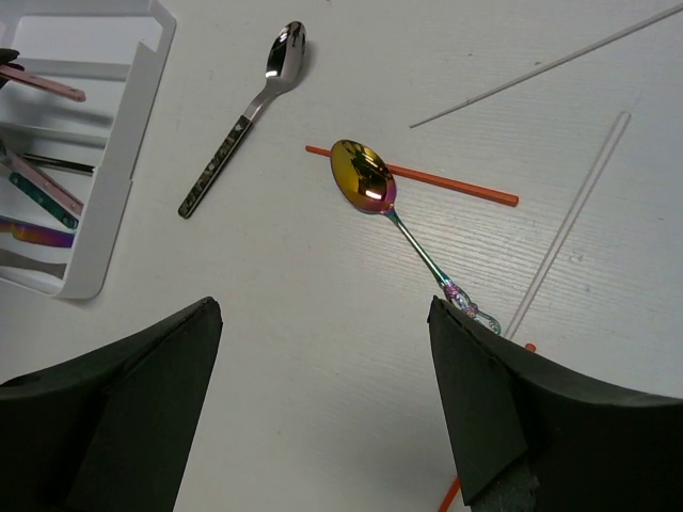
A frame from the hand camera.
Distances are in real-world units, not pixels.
distance from the point at 654,273 to the point at 73,326? No need to be exact.
Answer:
Roughly 53 cm in a straight line.
Say how far the point at 200,268 is from the point at 597,267. No need to be exact.
Answer:
They're about 34 cm apart.
how far is it the point at 352,278 to the point at 442,47
No need to be exact.
Answer:
Somewhere around 21 cm.
